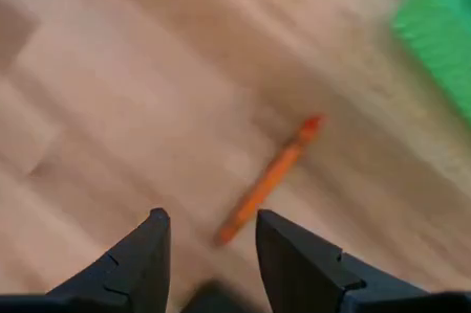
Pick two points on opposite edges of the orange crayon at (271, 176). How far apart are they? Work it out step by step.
Real span ≈ 9.9 cm
Edge pixels: (217, 245), (320, 115)
Span in the image = √((320 - 217)² + (245 - 115)²) = 166 px
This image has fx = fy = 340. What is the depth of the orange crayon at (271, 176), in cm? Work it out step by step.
Distance = focal length × real span / span in the image = 340 × 9.9 / 166 = 20.3 cm
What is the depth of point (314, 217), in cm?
20.5
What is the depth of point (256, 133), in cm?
20.3
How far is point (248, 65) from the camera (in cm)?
20.0
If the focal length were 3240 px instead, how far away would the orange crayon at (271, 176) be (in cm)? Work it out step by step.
Distance = focal length × real span / span in the image = 3240 × 9.9 / 166 = 193.2 cm
